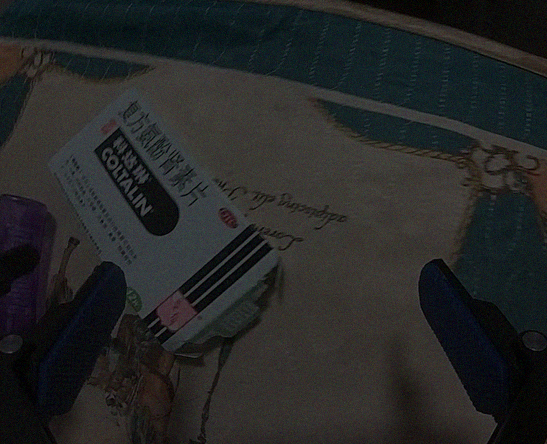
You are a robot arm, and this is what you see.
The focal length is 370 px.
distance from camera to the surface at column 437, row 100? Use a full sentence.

The distance from the camera to the surface at column 437, row 100 is 7.1 inches.

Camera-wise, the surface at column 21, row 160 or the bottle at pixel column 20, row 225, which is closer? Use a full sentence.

Weighing the surface at column 21, row 160 against the bottle at pixel column 20, row 225 for camera distance, the nearer is the bottle at pixel column 20, row 225.

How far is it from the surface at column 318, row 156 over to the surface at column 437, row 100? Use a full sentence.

In the real scene, the surface at column 318, row 156 and the surface at column 437, row 100 are separated by 3.0 inches, point to point.

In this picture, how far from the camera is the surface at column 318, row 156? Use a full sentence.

Relative to the camera, the surface at column 318, row 156 sits at a depth of 7.3 inches.

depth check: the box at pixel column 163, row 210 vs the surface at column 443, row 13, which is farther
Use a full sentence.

From the camera's viewpoint, the farther of the box at pixel column 163, row 210 and the surface at column 443, row 13 is the surface at column 443, row 13.

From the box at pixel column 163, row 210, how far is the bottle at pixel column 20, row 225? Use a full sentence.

The direct distance between the box at pixel column 163, row 210 and the bottle at pixel column 20, row 225 works out to 3.5 inches.

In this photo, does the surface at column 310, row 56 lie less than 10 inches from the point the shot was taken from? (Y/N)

Y.

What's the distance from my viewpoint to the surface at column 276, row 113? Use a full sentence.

The surface at column 276, row 113 has a depth from the camera of 7.5 inches.

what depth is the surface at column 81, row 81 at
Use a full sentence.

The image puts the surface at column 81, row 81 at a depth of 8.3 inches.

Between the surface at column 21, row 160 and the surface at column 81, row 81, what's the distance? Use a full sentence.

From the surface at column 21, row 160 to the surface at column 81, row 81 it is 2.7 inches.

